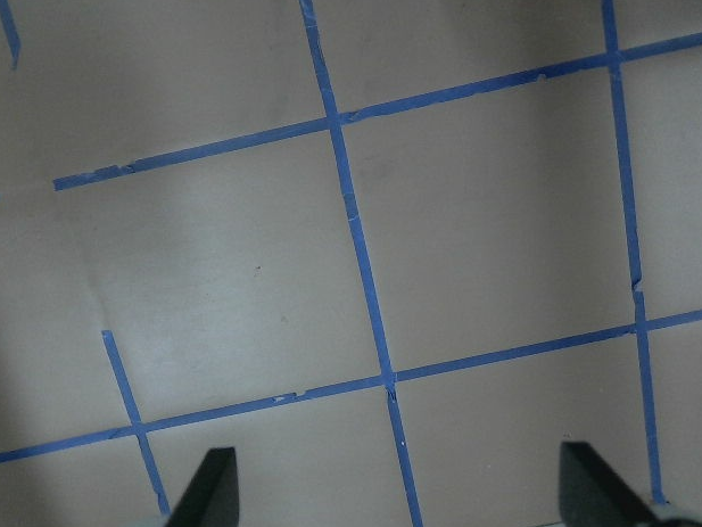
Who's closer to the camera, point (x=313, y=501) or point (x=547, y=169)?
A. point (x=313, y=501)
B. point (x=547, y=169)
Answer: B
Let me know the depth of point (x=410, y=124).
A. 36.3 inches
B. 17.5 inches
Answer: B
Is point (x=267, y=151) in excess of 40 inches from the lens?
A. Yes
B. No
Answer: B
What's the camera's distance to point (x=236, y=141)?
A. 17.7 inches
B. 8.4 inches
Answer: A
